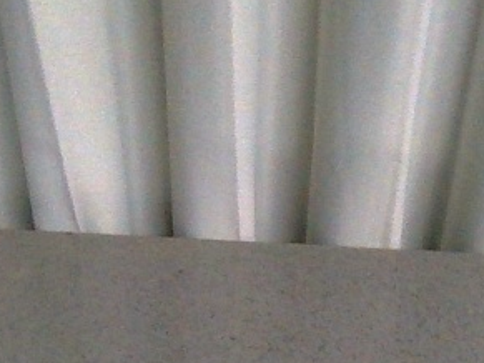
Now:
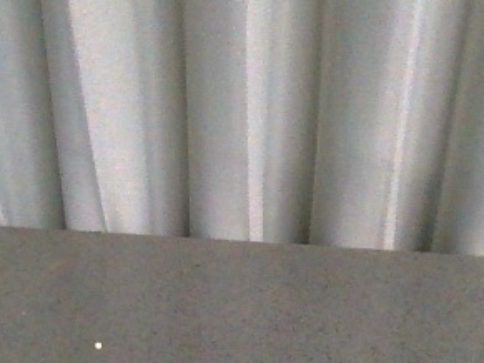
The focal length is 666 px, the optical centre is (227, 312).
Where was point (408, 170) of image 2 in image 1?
[416, 164]
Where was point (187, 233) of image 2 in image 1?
[169, 233]
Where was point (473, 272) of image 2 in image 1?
out of view
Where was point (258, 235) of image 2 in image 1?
[249, 234]
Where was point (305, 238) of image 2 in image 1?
[301, 237]
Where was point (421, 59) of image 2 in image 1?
[433, 37]
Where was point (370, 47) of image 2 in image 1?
[374, 25]
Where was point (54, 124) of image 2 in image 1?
[15, 115]
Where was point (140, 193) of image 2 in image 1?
[116, 192]
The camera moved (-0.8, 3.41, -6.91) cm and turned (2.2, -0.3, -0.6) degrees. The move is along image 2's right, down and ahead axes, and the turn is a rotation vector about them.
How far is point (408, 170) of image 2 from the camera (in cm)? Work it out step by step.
In image 1: (416, 164)
Lens distortion: small
Without the rotation = (416, 164) rotated by (-2.2, 0.3, 0.6) degrees = (420, 192)
Disparity in y = 192 − 170 = 22 px
Pixels from centre = 192 − 312 = -120 px
Depth = (focal length × move down − pixels from centre × move ahead) / disparity = (666 × 3.41 − (-120) × (-6.91)) / 22 = (2271.06 − 829.2) / 22 = 1441.86 / 22 = 65.5 cm
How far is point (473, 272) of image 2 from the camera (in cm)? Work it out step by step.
In image 1: out of view, so can't triangulate
Estimated depth ≈ 66.9 cm
